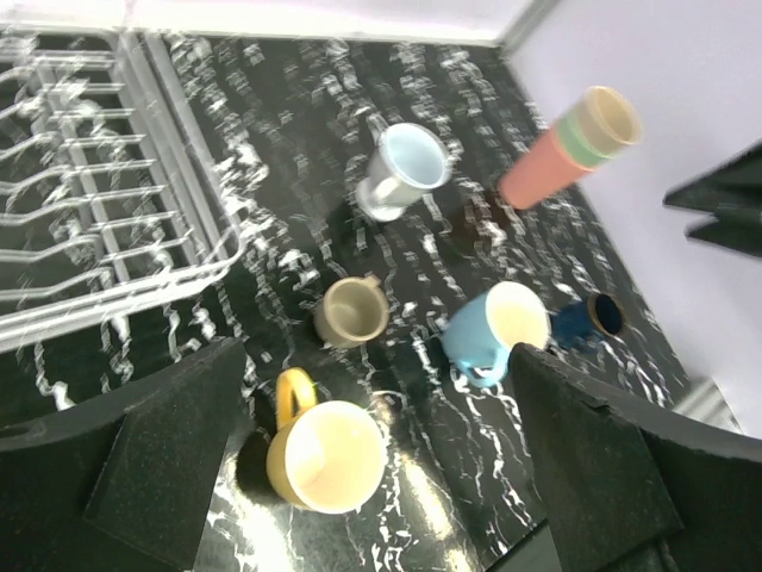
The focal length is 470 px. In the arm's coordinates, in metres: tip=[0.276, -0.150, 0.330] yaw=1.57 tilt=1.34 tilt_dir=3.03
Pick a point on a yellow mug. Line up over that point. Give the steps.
Yellow mug: pixel (326, 455)
Going straight down, the gripper lands at: (218, 453)
Error right in the image ≈ 0.082 m
Error up in the image ≈ -0.002 m
Image right, in the arm's axes = (cos(yaw), sin(yaw)) = (cos(1.57), sin(1.57)) = (0.001, 1.000)
Image up, in the arm's axes = (-sin(yaw), cos(yaw)) = (-1.000, 0.001)
Move = error right * image right + error up * image up = 0.082 * (0.001, 1.000) + (-0.002) * (-1.000, 0.001) = (0.002, 0.082) m
New position = tip + move = (0.276, -0.150) + (0.002, 0.082) = (0.278, -0.068) m
Length of the move = sqrt(0.002^2 + 0.082^2) = 0.082 m
Lined up before the move (within 0.02 m)? 0.082 >= 0.02, so no
